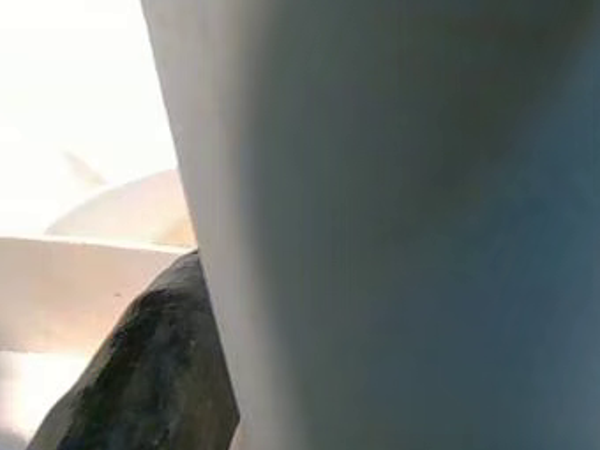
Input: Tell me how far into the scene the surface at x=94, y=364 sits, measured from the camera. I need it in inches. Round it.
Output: 3 in
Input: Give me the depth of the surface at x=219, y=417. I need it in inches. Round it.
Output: 3 in
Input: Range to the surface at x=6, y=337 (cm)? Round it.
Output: 17 cm
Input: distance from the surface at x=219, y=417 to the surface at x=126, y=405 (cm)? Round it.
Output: 1 cm
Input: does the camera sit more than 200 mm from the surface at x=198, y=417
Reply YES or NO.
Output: NO
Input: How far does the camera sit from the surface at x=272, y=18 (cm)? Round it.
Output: 5 cm
